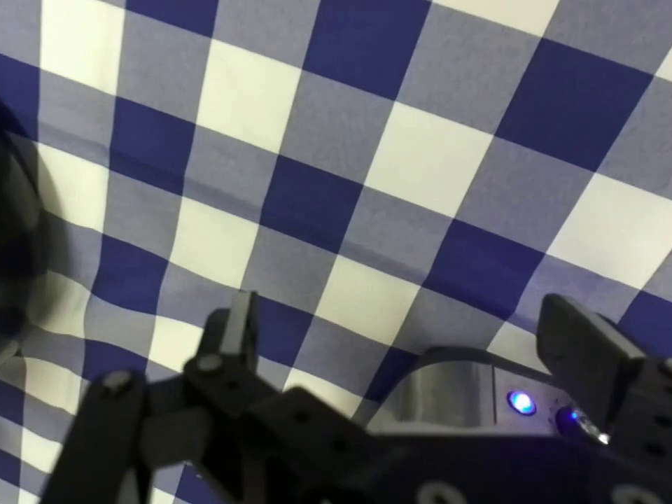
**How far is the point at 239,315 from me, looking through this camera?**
13.8 cm

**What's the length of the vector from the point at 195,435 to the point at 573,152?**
19.5 cm

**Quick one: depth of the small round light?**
24.2 cm

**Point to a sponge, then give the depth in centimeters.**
Not in this picture

